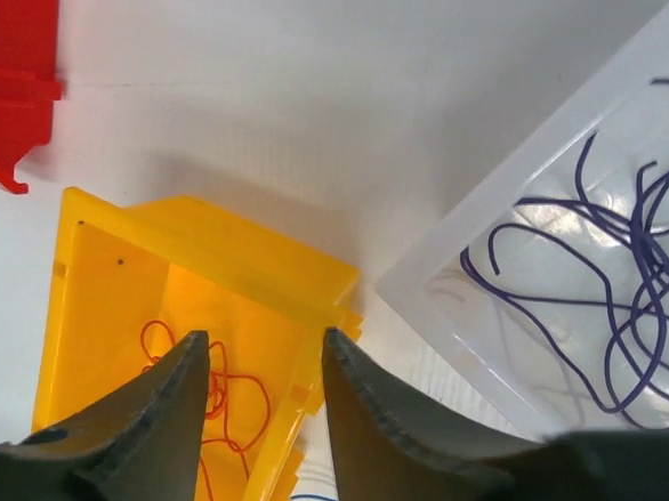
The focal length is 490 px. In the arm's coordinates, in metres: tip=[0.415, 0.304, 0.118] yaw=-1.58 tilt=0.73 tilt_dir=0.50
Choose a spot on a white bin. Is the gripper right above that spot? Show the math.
White bin: at (650, 122)
Spot straight below the gripper: (319, 292)
Gap right in the picture ≈ 0.107 m
Gap up in the picture ≈ 0.065 m
Picture right, in the arm's axes = (cos(yaw), sin(yaw)) = (cos(-1.58), sin(-1.58)) = (-0.009, -1.000)
Picture up, in the arm's axes = (-sin(yaw), cos(yaw)) = (1.000, -0.009)
Move = gap right × picture right + gap up × picture up = 0.107 × (-0.009, -1.000) + 0.065 × (1.000, -0.009) = (0.064, -0.108) m
Target = tip + move = (0.415, 0.304) + (0.064, -0.108) = (0.479, 0.196) m
Distance to move = √(0.064² + (-0.108)²) = 0.126 m
Lined up (within 0.02 m)? 0.126 ≥ 0.02, so no
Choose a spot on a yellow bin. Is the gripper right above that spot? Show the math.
Yellow bin: at (219, 274)
Spot straight below the gripper: (319, 292)
Gap right in the picture ≈ -0.026 m
Gap up in the picture ≈ 0.013 m
Picture right, in the arm's axes = (cos(yaw), sin(yaw)) = (cos(-1.58), sin(-1.58)) = (-0.009, -1.000)
Picture up, in the arm's axes = (-sin(yaw), cos(yaw)) = (1.000, -0.009)
Move = gap right × picture right + gap up × picture up = -0.026 × (-0.009, -1.000) + 0.013 × (1.000, -0.009) = (0.013, 0.026) m
Target = tip + move = (0.415, 0.304) + (0.013, 0.026) = (0.428, 0.330) m
Distance to move = √(0.013² + 0.026²) = 0.029 m
Lined up (within 0.02 m)? 0.029 ≥ 0.02, so no
